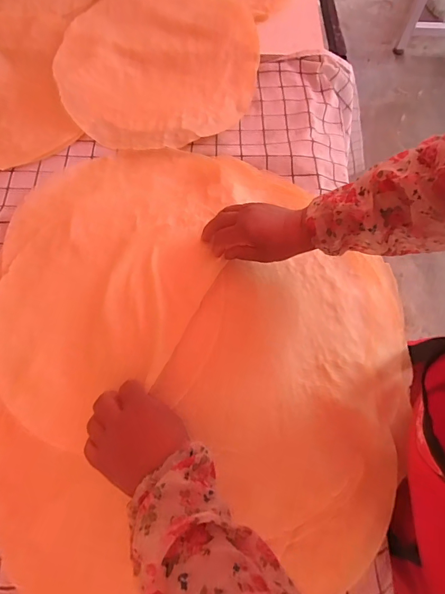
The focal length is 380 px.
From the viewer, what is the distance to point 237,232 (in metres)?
0.464

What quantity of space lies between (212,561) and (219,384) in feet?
0.630

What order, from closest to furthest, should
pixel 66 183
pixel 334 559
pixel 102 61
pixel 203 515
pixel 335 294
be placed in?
1. pixel 203 515
2. pixel 334 559
3. pixel 335 294
4. pixel 66 183
5. pixel 102 61

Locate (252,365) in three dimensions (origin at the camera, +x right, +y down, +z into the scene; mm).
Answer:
(38, 79, 491)

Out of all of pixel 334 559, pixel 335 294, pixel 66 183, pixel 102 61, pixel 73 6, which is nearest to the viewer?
pixel 334 559

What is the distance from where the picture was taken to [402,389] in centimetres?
52.3

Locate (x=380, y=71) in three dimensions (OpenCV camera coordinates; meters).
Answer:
(0.741, -1.064, 1.650)

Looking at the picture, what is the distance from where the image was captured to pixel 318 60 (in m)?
0.675

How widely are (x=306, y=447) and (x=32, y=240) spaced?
0.456m

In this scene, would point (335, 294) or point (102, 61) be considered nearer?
point (335, 294)

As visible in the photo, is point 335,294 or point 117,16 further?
point 117,16

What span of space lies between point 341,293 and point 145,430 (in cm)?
31.2

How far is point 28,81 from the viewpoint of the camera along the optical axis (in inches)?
26.15

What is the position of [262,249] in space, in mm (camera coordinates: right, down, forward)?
(49, -62, 464)

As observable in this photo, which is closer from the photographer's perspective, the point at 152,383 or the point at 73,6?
the point at 152,383

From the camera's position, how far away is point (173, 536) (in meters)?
0.319

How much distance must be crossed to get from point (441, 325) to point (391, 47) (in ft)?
4.562

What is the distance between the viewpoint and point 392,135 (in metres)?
1.484

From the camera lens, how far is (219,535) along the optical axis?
1.082 ft

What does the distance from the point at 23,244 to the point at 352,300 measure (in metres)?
0.471

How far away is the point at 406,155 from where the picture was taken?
0.371 meters

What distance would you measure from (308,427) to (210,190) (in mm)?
352

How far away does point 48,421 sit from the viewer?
1.514 ft
